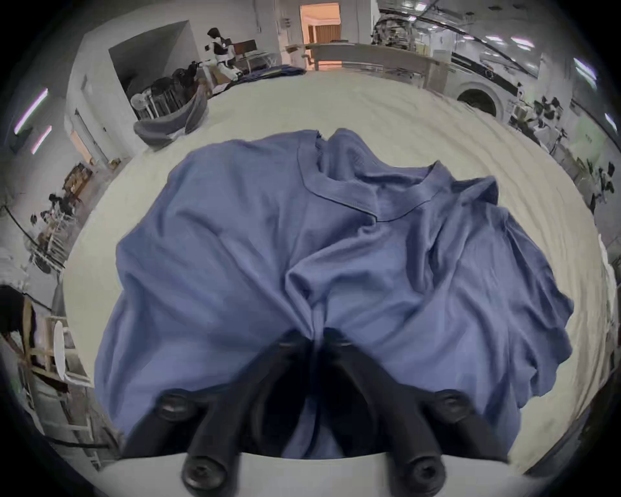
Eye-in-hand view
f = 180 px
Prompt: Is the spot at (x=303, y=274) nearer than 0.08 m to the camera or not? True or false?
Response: False.

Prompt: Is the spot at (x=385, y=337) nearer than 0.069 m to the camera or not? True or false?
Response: False.

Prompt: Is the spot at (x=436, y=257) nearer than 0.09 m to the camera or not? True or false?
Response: False.

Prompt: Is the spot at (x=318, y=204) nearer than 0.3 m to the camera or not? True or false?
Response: True.

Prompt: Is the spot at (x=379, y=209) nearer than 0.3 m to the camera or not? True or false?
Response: True.

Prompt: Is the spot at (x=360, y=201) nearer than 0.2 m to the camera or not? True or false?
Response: True.

